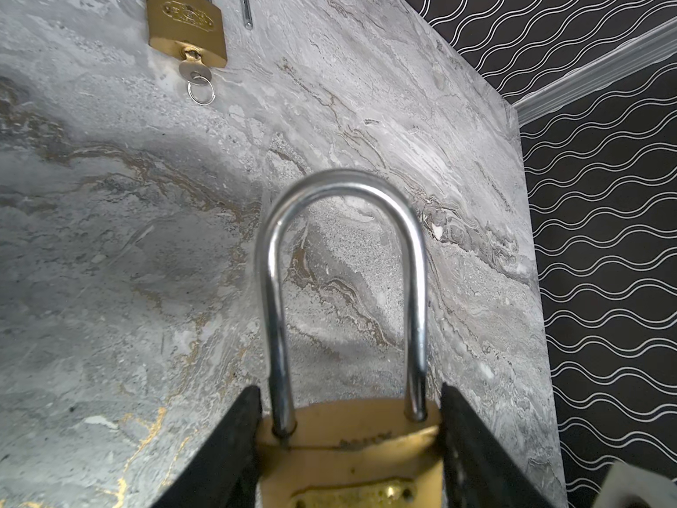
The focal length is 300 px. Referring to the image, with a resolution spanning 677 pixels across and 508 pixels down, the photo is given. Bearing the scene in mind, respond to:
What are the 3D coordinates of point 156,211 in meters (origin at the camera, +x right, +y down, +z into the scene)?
(-0.112, -0.025, 0.188)

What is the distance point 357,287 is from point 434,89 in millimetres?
305

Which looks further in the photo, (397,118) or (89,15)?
(397,118)

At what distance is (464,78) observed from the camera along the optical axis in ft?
1.530

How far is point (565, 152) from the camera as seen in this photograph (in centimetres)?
55.8

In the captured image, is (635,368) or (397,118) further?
(635,368)

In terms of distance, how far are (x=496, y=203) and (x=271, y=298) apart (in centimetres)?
48.5

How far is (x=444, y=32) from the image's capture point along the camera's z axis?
47.7cm

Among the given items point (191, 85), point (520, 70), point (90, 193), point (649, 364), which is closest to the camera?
point (90, 193)

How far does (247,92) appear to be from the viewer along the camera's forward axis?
234 millimetres

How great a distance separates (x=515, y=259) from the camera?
0.475 meters

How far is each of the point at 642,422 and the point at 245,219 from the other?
2.000 feet

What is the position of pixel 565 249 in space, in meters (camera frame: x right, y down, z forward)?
(0.431, -0.010, 0.535)

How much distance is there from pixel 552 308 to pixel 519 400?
22.1cm

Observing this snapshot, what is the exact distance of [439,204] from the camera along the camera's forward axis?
0.371 metres

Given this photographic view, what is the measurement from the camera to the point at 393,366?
11.21 inches

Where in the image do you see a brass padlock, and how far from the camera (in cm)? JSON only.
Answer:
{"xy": [351, 455], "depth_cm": 7.0}

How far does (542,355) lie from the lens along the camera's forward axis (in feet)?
1.575
